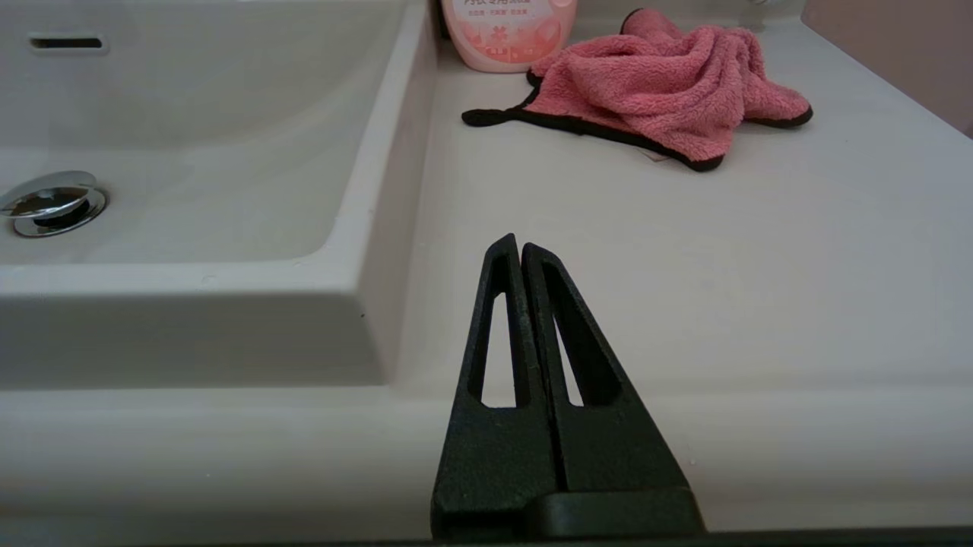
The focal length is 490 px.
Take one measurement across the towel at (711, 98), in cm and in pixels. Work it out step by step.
Real size ~ 20.0 cm
Endpoints: (535, 63), (811, 118)
Apparent size = sqrt((811 - 535)**2 + (118 - 63)**2) = 281 px
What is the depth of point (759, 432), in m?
0.178
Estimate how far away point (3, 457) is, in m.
0.174
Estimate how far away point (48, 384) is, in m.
0.188
